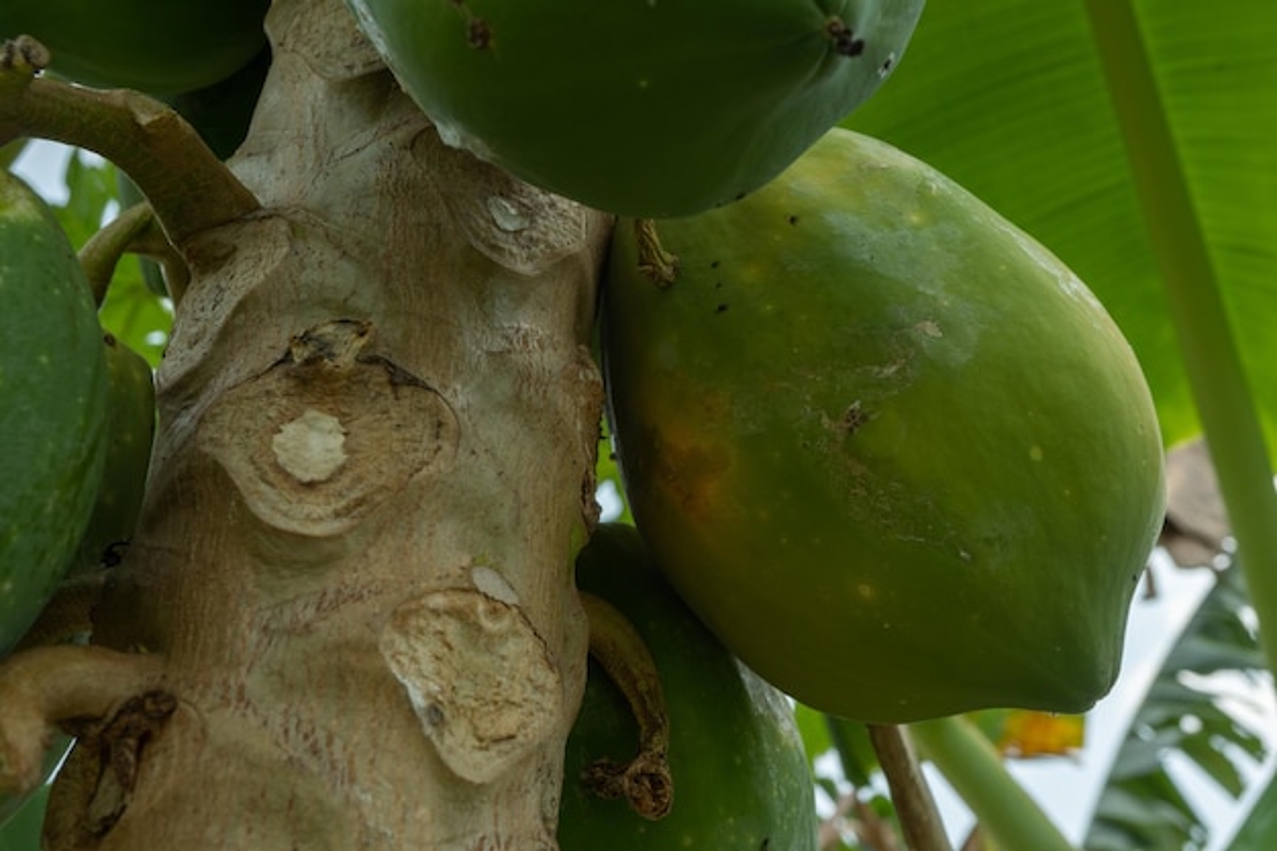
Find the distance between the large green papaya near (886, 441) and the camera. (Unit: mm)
approx. 769 mm

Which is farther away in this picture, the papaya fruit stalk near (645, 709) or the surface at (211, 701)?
the papaya fruit stalk near (645, 709)

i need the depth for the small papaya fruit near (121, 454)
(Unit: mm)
approx. 801 mm

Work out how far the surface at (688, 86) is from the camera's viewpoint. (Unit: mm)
approx. 639 mm

